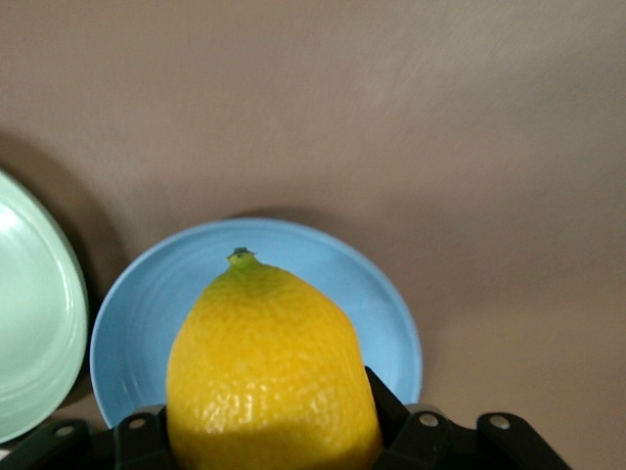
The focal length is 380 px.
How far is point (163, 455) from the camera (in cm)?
8.8
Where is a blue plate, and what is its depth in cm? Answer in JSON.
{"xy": [147, 305], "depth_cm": 22.7}
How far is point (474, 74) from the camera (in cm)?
21.1
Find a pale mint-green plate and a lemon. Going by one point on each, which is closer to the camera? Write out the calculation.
Pale mint-green plate: pixel (42, 283), depth ≈ 22.8 cm
Lemon: pixel (268, 387), depth ≈ 9.2 cm
Compare the depths: 9.2 < 22.8
Answer: lemon
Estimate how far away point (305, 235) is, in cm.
20.5
